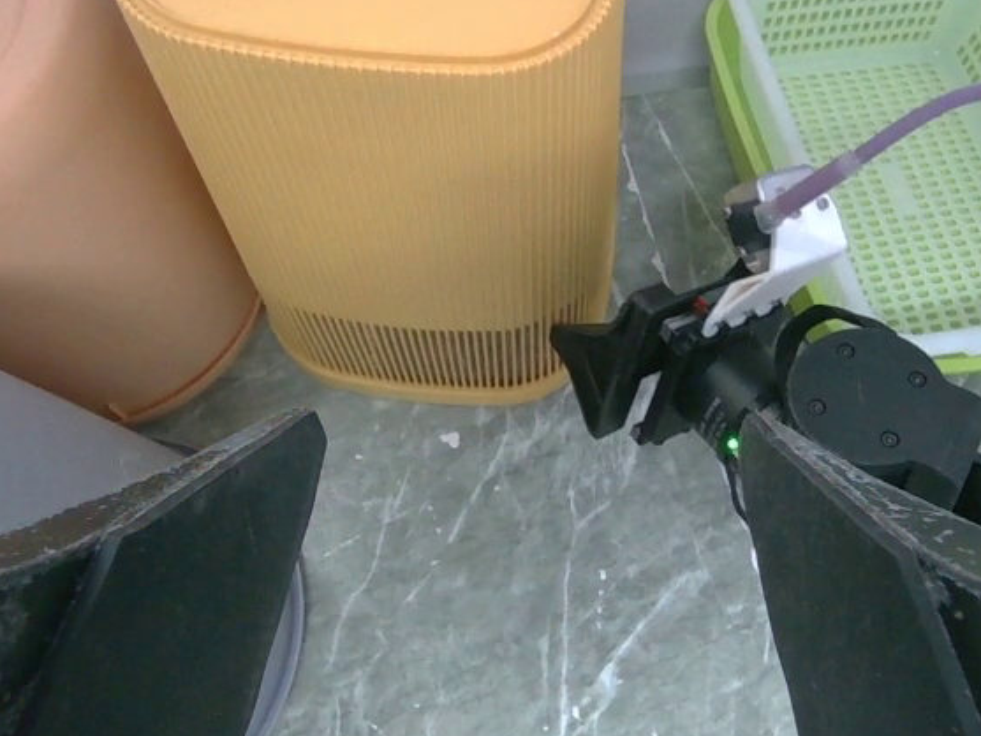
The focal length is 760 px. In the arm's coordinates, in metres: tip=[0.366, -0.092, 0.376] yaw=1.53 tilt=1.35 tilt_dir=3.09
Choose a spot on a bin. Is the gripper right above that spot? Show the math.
Bin: at (379, 122)
Spot straight below the gripper: (526, 625)
Error right in the picture: about -0.065 m
Error up in the picture: about 0.166 m
Picture right, in the arm's axes = (cos(yaw), sin(yaw)) = (cos(1.53), sin(1.53)) = (0.041, 0.999)
Picture up, in the arm's axes = (-sin(yaw), cos(yaw)) = (-0.999, 0.041)
Move = error right * picture right + error up * picture up = -0.065 * (0.041, 0.999) + 0.166 * (-0.999, 0.041) = (-0.168, -0.058) m
New position = tip + move = (0.366, -0.092) + (-0.168, -0.058) = (0.198, -0.150) m
Length of the move = sqrt((-0.168)^2 + (-0.058)^2) = 0.178 m
Lined up (within 0.02 m)? 0.178 >= 0.02, so no
